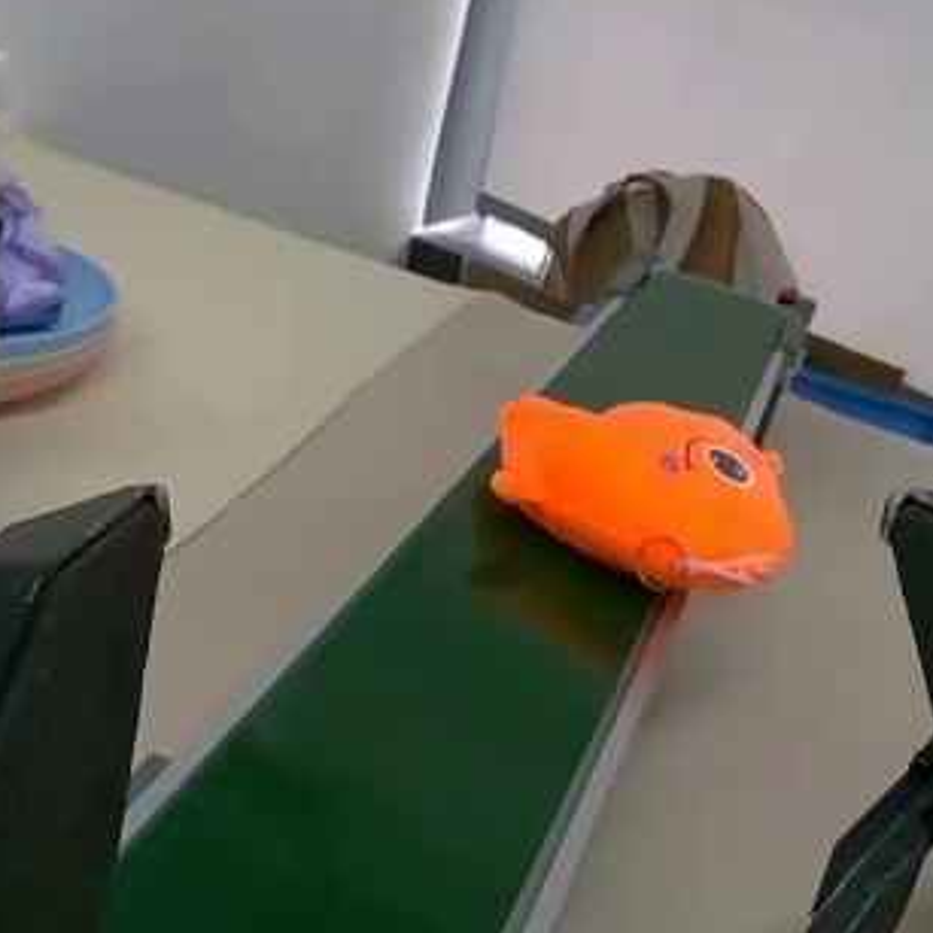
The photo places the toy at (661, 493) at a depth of 0.36 m.
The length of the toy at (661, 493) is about 0.09 m.
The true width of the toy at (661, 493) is 0.06 m.
